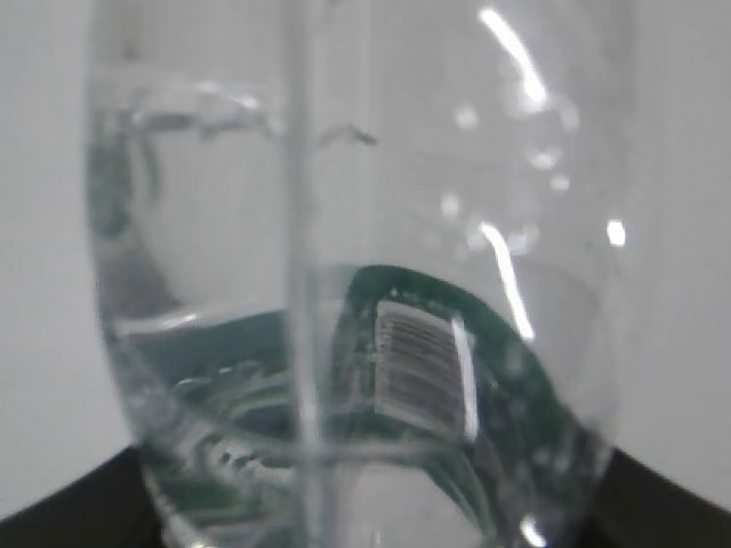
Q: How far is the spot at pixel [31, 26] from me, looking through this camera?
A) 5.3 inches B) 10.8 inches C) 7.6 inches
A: B
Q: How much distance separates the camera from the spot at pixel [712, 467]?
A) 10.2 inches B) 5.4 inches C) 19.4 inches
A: A
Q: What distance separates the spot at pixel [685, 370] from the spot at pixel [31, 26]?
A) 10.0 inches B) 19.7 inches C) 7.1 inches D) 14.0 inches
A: D
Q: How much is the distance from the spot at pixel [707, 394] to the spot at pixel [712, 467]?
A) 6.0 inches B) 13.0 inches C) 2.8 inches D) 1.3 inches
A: D
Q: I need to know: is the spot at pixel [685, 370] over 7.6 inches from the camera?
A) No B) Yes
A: B
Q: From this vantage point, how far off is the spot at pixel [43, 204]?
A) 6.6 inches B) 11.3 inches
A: B
